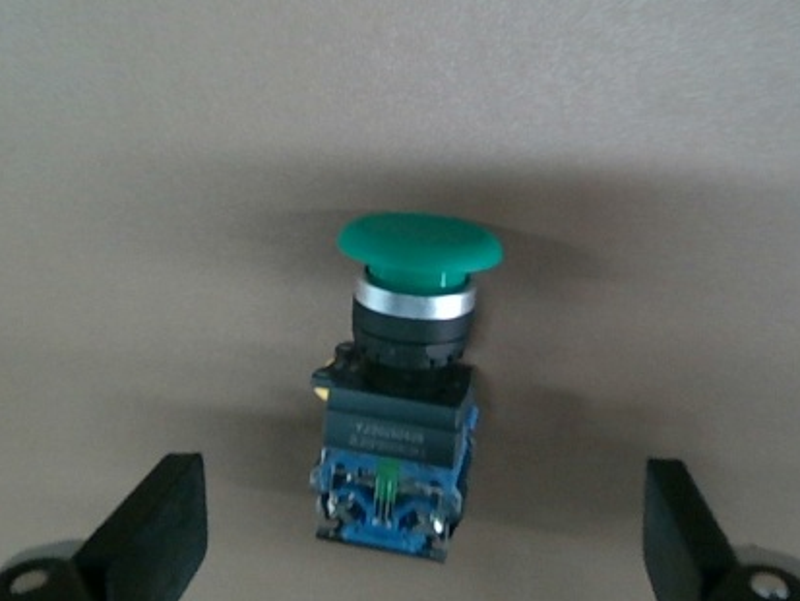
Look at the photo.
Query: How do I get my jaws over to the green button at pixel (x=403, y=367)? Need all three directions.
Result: Left: 0.3 inches; up: 0.7 inches; forward: 0.9 inches.
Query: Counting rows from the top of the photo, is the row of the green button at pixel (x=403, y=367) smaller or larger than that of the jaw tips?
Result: Smaller.
